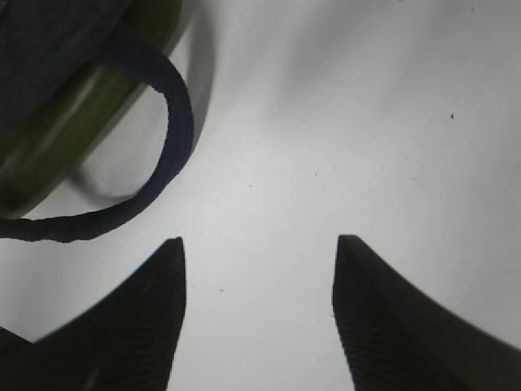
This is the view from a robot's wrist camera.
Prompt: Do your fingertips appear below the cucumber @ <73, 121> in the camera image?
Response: Yes.

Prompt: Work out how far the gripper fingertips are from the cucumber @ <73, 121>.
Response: 0.127 m.

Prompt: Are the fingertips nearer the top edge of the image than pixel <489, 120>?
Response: No.

